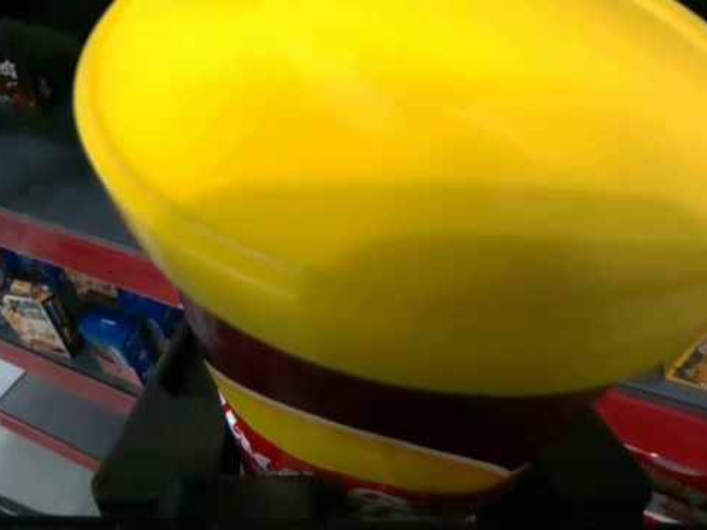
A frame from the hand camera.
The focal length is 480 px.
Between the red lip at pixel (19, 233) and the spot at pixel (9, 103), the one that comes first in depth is the red lip at pixel (19, 233).
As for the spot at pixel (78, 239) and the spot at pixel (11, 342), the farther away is the spot at pixel (11, 342).
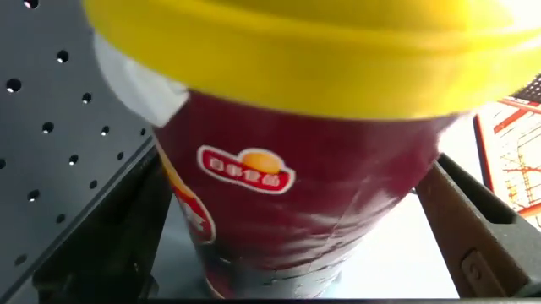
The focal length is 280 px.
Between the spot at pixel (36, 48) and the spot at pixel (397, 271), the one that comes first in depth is the spot at pixel (36, 48).
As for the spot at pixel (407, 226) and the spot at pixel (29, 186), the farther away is the spot at pixel (407, 226).
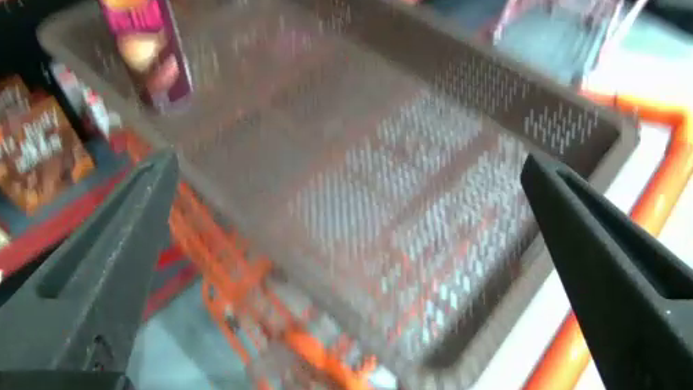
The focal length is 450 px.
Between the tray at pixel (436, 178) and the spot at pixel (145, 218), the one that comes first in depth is the spot at pixel (145, 218).
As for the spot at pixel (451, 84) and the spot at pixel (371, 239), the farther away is the spot at pixel (451, 84).
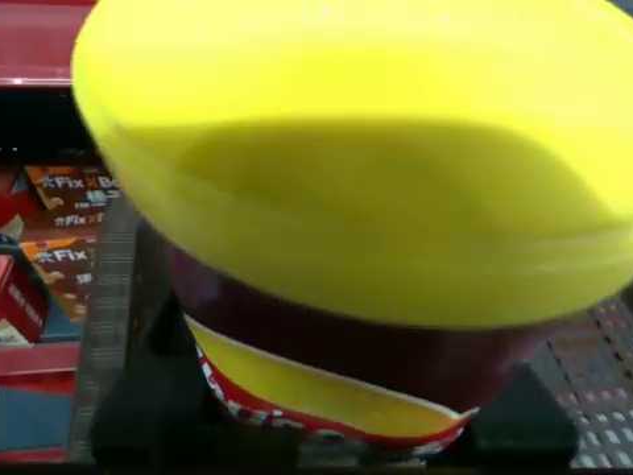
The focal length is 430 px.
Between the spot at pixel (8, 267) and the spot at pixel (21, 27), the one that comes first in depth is the spot at pixel (21, 27).
